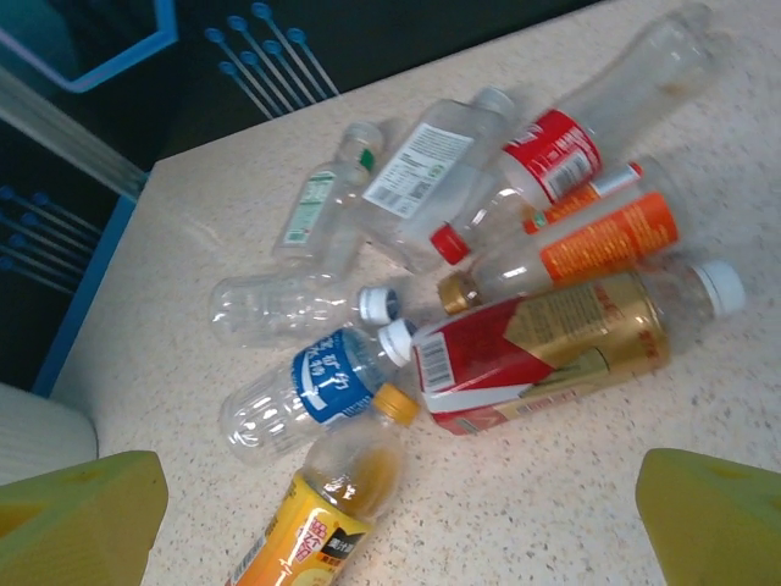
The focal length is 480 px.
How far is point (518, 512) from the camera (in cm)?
28.7
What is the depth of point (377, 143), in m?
0.47
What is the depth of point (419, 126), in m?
0.41
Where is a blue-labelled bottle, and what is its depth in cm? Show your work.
Pixel: (332, 379)
Edge pixels: (229, 443), (413, 332)
Size in pixels = √((413 - 229)² + (443 - 332)²) = 215 px
True size ≈ 15.6 cm
Depth = focal length × true size / size in pixels = 480 × 15.6 / 215 = 34.8 cm
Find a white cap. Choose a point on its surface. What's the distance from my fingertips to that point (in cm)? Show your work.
Where the fingertips would meet: at (399, 475), depth ≈ 9.3 cm
White cap: at (720, 280), depth ≈ 24.7 cm
Ahead = object depth - fingertip depth = 24.7 - 9.3 = 15.4 cm
Right of the fingertips ≈ 17.0 cm
Down from the fingertips ≈ -4.4 cm
Straight-line distance = √(ahead² + right² + down²) = √(15.4² + 17.0² + (-4.4)²) = 23.4 cm
